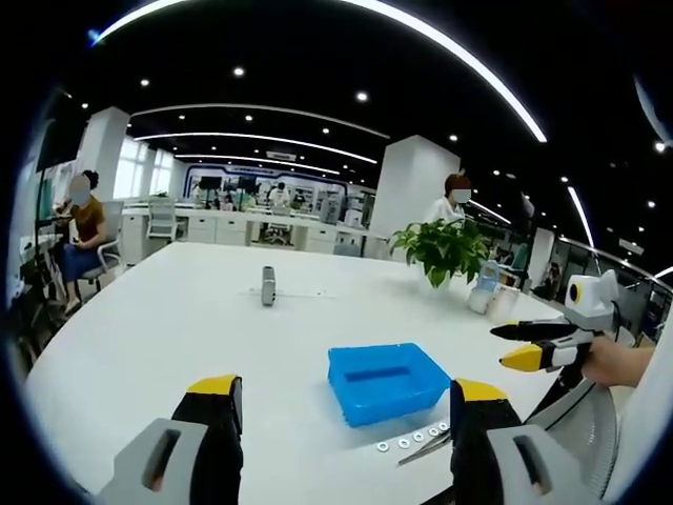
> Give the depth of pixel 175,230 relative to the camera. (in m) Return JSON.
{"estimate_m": 2.029}
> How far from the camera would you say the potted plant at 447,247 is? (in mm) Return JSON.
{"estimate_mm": 686}
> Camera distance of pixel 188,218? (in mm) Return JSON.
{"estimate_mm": 2103}
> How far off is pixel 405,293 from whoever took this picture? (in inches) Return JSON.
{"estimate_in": 32.4}
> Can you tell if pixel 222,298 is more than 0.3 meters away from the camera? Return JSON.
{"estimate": true}
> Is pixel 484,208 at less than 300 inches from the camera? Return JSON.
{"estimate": true}
